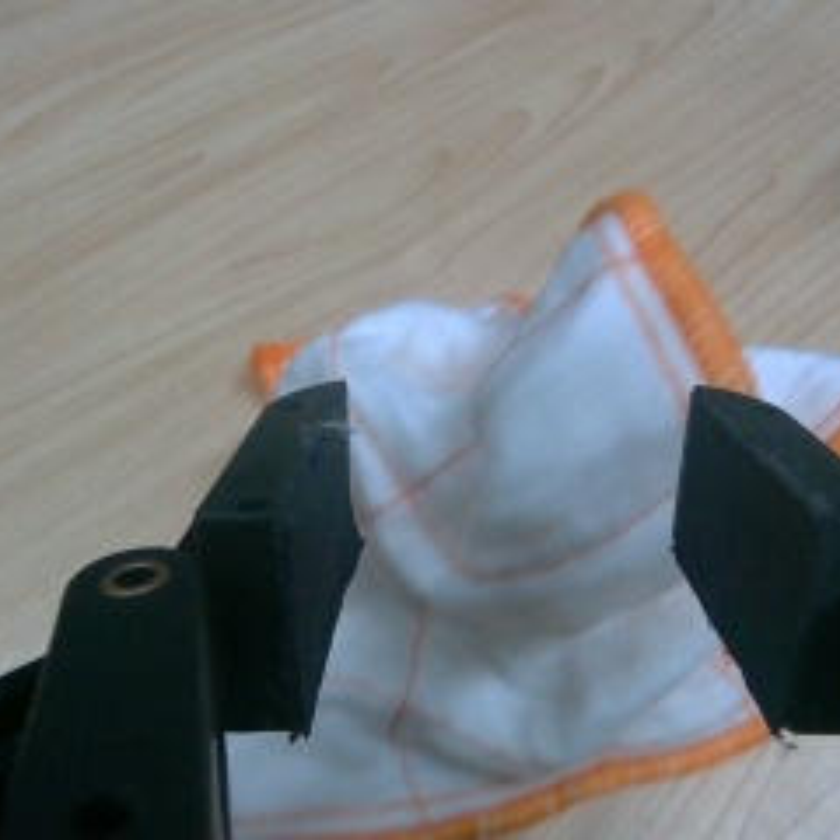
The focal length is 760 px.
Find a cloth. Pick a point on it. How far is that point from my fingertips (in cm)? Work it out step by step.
Where the fingertips would meet: pixel (513, 471), depth ~ 11.4 cm
Cloth: pixel (533, 680), depth ~ 17.2 cm
Ahead = object depth - fingertip depth = 17.2 - 11.4 = 5.8 cm
Right of the fingertips ~ 1.0 cm
Down from the fingertips ~ 5.2 cm
Total distance = sqrt(ahead**2 + right**2 + down**2) = sqrt(5.8**2 + 1.0**2 + 5.2**2) = 7.9 cm
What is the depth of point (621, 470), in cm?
12.9
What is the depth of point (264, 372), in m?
0.231
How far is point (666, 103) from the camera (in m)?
0.324
